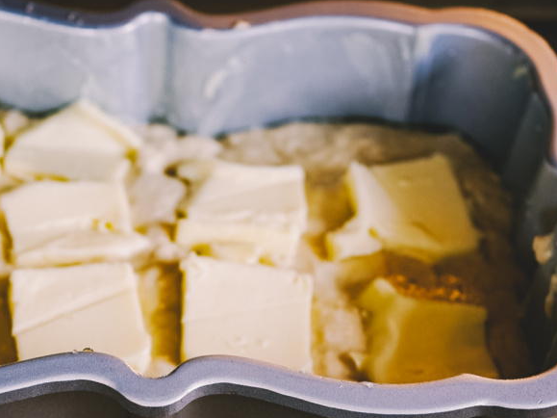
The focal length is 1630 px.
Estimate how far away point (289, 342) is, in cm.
42.9
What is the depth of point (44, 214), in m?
0.456
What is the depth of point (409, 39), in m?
0.468
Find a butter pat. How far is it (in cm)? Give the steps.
Location: (406, 211)
Endpoints: (331, 234), (467, 210)
Span in pixels = √((467 − 331)² + (234 − 210)²) = 138 px
Real span ≈ 3.9 cm
Distance from the camera = focal length × real span ÷ span in pixels = 1630 × 3.9 ÷ 138 = 46.1 cm
